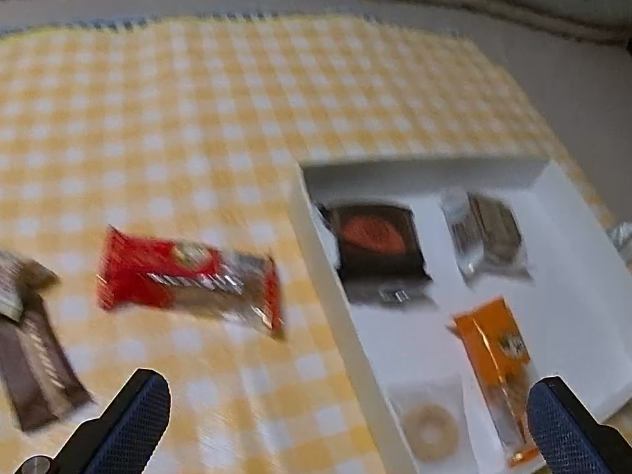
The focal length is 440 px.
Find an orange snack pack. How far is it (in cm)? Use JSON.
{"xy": [490, 337], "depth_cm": 31.1}
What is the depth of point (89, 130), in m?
0.345
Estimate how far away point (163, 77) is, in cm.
41.2
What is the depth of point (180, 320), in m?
0.278
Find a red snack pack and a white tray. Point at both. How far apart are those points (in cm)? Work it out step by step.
Red snack pack: at (178, 274), depth ≈ 27.8 cm
White tray: at (590, 331), depth ≈ 39.0 cm
Difference across the image ≈ 36.4 cm
Depth difference = 39.0 − 27.8 = 11.2 cm
Straight-line distance = √(difference across the image² + depth difference²) = √(36.4² + 11.2²) = 38.1 cm
